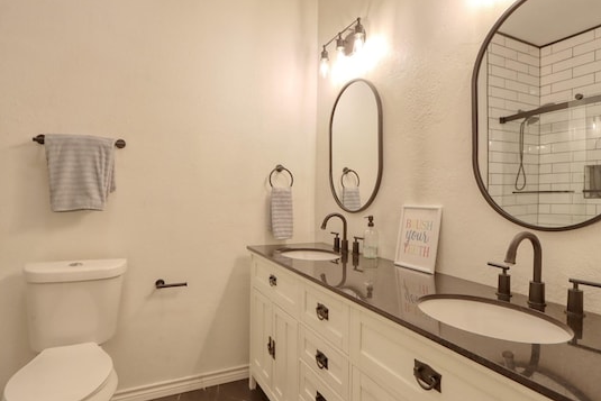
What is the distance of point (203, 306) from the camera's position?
85.1 inches

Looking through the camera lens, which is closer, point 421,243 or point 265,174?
point 421,243

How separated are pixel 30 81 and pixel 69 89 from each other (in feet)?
0.52

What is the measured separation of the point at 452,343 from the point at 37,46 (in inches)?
86.6

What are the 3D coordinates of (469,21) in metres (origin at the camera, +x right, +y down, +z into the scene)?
(0.65, -0.68, 1.31)

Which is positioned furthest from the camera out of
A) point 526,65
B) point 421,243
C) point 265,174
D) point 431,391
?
point 265,174

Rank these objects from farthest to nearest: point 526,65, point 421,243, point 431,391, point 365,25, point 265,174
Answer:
point 265,174, point 365,25, point 421,243, point 526,65, point 431,391

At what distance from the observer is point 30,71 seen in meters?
1.78

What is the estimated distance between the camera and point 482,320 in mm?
1073

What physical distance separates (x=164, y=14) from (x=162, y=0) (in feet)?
0.24

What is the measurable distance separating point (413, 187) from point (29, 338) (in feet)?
6.25

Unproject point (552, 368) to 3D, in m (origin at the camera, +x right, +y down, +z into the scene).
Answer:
(0.47, 0.31, 0.64)

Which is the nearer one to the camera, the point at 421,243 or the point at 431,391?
the point at 431,391

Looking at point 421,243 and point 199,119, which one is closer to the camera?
point 421,243

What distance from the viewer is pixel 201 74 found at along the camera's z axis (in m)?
2.11

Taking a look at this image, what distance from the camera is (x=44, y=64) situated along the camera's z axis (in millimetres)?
1797

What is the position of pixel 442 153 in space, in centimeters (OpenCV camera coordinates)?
(59, -20, 143)

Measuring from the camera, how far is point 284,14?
232 cm

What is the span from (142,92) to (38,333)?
50.2 inches

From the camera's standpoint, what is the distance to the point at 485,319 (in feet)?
3.51

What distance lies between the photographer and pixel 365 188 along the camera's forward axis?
1903mm

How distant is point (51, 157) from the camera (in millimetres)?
1742

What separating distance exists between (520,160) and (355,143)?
97 cm
